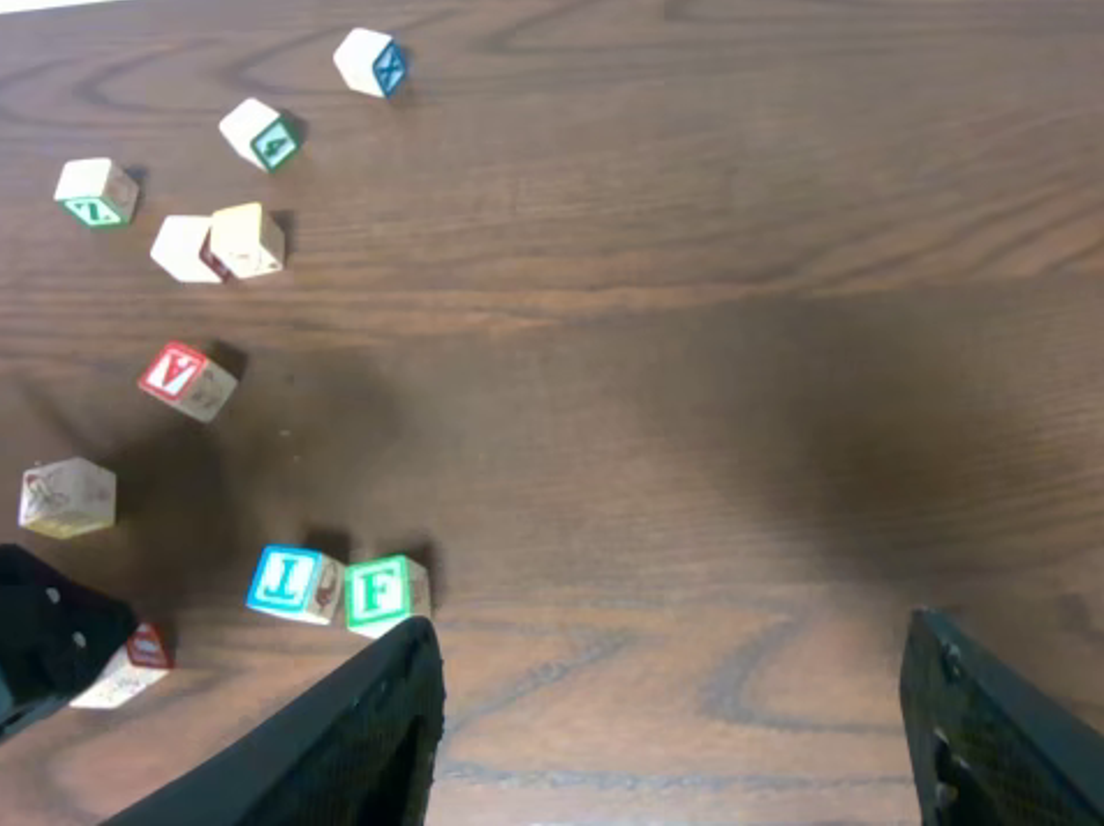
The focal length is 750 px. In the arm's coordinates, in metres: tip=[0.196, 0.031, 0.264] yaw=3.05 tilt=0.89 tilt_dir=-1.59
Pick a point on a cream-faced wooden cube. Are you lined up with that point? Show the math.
Cream-faced wooden cube: pixel (65, 510)
Spot straight below the gripper: (708, 752)
Gap right in the picture ~ -0.323 m
Gap up in the picture ~ 0.106 m
Picture right, in the arm's axes = (cos(yaw), sin(yaw)) = (cos(3.05), sin(3.05)) = (-0.996, 0.091)
Picture up, in the arm's axes = (-sin(yaw), cos(yaw)) = (-0.091, -0.996)
Move = gap right * picture right + gap up * picture up = -0.323 * (-0.996, 0.091) + 0.106 * (-0.091, -0.996) = (0.312, -0.135) m
Target = tip + move = (0.196, 0.031) + (0.312, -0.135) = (0.508, -0.104) m
Length of the move = sqrt(0.312**2 + (-0.135)**2) = 0.340 m
Lined up (within 0.02 m)? 0.340 >= 0.02, so no
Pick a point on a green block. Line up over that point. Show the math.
Green block: pixel (389, 598)
Spot straight below the gripper: (708, 752)
Gap right in the picture ~ -0.145 m
Gap up in the picture ~ 0.063 m
Picture right, in the arm's axes = (cos(yaw), sin(yaw)) = (cos(3.05), sin(3.05)) = (-0.996, 0.091)
Picture up, in the arm's axes = (-sin(yaw), cos(yaw)) = (-0.091, -0.996)
Move = gap right * picture right + gap up * picture up = -0.145 * (-0.996, 0.091) + 0.063 * (-0.091, -0.996) = (0.139, -0.076) m
Target = tip + move = (0.196, 0.031) + (0.139, -0.076) = (0.335, -0.045) m
Length of the move = sqrt(0.139**2 + (-0.076)**2) = 0.158 m
Lined up before the move (within 0.02 m)? 0.158 >= 0.02, so no
